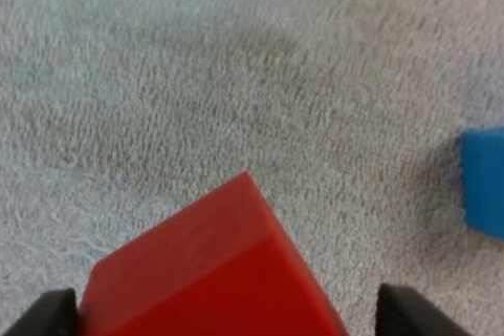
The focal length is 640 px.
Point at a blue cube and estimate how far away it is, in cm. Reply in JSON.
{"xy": [488, 149], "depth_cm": 23.4}
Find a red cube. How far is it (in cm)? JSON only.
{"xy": [211, 298], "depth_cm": 9.8}
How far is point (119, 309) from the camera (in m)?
0.105
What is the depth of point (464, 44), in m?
0.249
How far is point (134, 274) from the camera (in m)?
0.116
